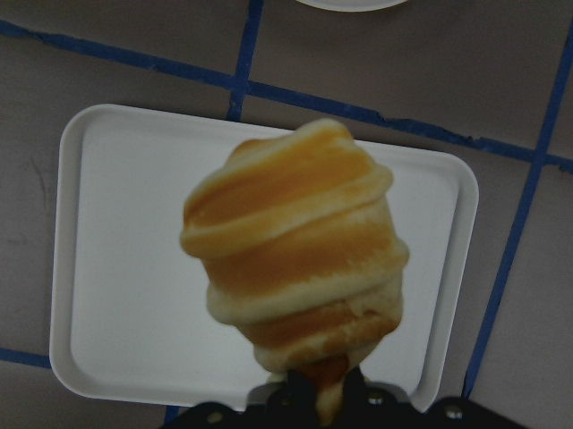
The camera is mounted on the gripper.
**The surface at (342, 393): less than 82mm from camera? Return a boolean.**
False

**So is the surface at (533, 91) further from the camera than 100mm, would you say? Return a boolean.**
True

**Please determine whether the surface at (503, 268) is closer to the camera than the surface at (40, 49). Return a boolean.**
False

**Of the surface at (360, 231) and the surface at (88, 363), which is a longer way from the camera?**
surface at (88, 363)

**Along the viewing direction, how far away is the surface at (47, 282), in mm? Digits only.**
313

